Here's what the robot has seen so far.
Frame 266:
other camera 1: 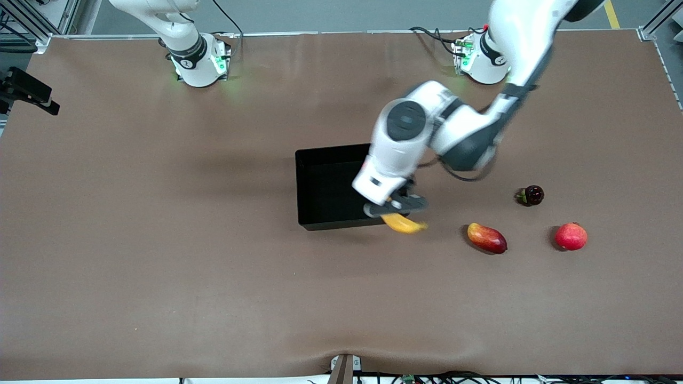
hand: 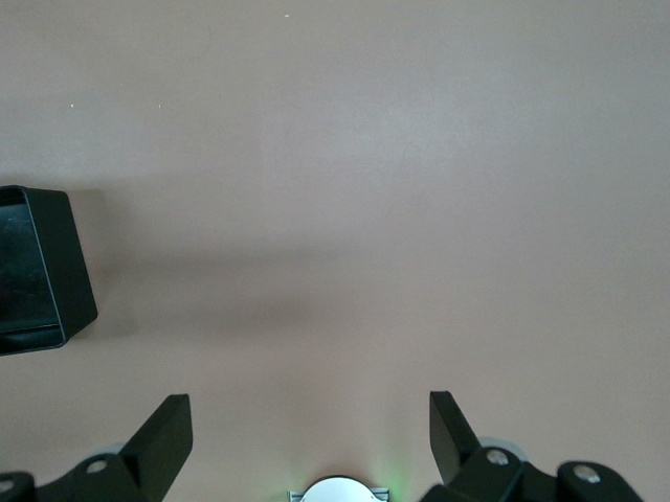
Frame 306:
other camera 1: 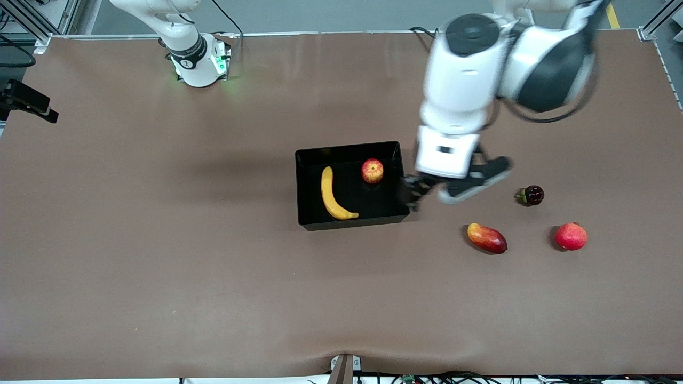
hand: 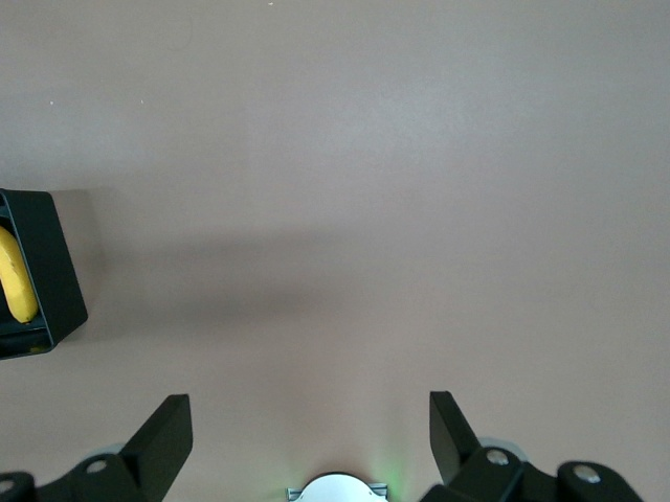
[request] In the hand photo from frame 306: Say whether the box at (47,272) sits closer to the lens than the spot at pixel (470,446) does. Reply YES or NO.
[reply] NO
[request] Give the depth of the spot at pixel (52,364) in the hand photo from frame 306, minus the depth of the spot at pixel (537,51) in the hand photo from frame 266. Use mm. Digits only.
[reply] 94
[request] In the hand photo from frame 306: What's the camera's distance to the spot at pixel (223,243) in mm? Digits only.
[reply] 654
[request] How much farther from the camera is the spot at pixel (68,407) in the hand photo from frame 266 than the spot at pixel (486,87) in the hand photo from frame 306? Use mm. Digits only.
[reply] 127
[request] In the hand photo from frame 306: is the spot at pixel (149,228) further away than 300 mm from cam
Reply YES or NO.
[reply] YES
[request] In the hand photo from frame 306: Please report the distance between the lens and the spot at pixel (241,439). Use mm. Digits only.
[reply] 729
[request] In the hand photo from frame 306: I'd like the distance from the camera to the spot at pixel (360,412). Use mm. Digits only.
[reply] 713
